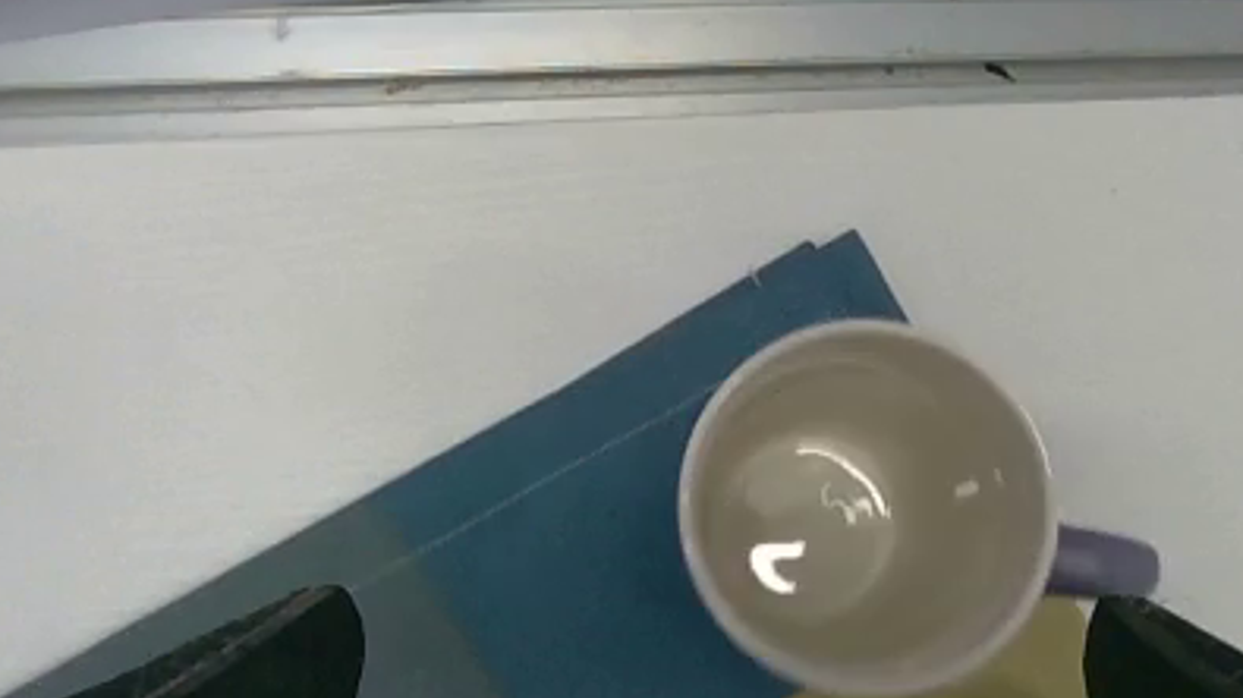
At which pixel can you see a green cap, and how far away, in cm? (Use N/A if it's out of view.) N/A
